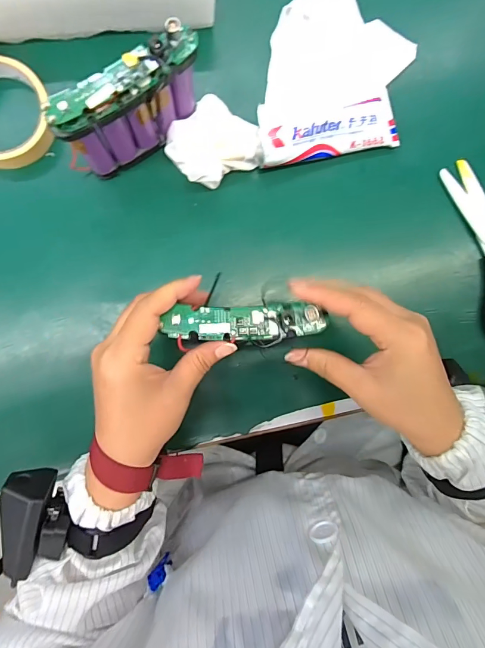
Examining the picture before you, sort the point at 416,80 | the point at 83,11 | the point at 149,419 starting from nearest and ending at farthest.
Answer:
the point at 149,419
the point at 83,11
the point at 416,80

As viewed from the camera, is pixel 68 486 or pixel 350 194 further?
pixel 350 194

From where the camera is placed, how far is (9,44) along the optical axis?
0.334 metres

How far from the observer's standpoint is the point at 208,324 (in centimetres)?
25.2

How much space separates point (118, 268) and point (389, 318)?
0.239m

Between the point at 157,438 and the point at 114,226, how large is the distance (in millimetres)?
200

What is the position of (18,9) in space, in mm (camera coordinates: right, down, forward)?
(-181, -255, 304)

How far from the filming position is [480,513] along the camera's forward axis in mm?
267

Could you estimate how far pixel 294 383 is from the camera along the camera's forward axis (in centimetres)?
33.5

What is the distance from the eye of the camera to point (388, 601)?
209mm

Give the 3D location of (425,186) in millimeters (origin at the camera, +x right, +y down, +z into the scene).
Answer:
(174, -130, 356)

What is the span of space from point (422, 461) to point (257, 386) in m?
0.141

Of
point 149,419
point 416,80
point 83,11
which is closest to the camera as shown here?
point 149,419

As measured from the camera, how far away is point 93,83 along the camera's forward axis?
25.1 centimetres

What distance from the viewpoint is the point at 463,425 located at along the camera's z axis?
252mm

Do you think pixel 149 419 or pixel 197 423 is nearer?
pixel 149 419

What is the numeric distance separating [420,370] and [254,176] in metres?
0.232

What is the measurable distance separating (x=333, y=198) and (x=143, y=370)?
24.2cm

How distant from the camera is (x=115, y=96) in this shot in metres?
0.256

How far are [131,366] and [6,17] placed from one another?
31.5 centimetres

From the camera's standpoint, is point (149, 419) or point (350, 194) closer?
point (149, 419)

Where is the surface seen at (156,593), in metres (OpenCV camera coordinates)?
(-0.066, 0.206, 0.287)

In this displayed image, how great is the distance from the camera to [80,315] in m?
0.341
